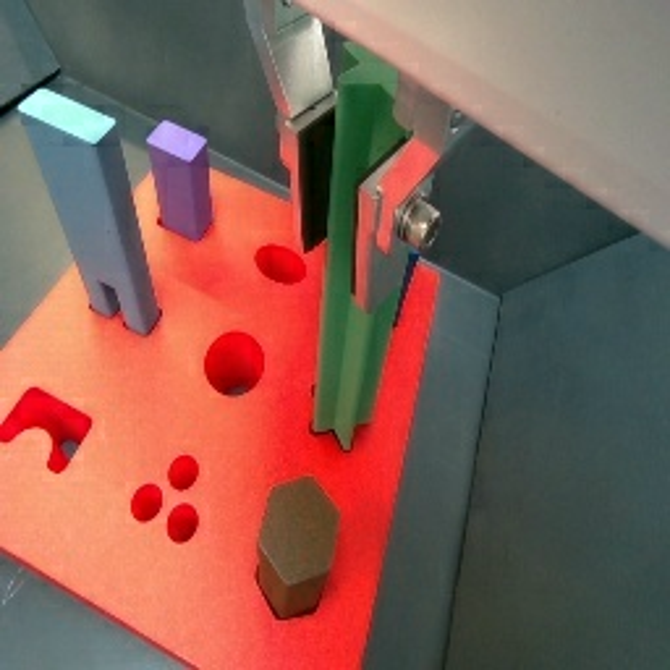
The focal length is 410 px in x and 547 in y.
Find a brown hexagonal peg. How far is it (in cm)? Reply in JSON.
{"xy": [299, 532], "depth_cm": 15.7}
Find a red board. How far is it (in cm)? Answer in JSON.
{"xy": [181, 579], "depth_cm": 19.0}
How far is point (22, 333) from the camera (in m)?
0.237
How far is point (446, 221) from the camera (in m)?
0.360
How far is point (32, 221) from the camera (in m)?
0.344
